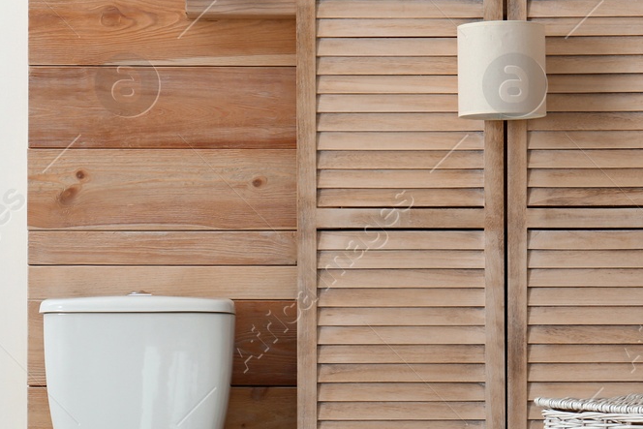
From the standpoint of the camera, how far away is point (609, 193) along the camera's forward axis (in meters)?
2.53

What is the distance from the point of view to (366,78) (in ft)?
8.38

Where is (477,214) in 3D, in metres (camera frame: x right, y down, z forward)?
(0.31, 0.00, 2.53)

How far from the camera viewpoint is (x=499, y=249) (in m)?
2.52

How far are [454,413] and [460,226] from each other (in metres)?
0.37

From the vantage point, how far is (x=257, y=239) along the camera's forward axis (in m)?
2.65

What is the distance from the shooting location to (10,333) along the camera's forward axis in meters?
2.76

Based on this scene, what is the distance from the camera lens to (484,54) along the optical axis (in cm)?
248

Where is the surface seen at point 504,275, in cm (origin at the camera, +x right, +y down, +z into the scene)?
(36, 12, 252)

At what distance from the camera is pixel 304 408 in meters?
2.50

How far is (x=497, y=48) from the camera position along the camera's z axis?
2.47m

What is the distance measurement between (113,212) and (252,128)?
0.33 m

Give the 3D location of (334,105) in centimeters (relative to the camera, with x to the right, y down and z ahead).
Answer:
(3, -21, 255)

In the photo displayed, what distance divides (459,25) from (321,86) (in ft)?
0.97

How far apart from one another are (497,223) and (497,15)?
405mm

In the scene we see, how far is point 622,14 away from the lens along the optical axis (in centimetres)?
255

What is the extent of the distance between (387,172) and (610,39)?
1.67 feet

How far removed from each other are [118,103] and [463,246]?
764 millimetres
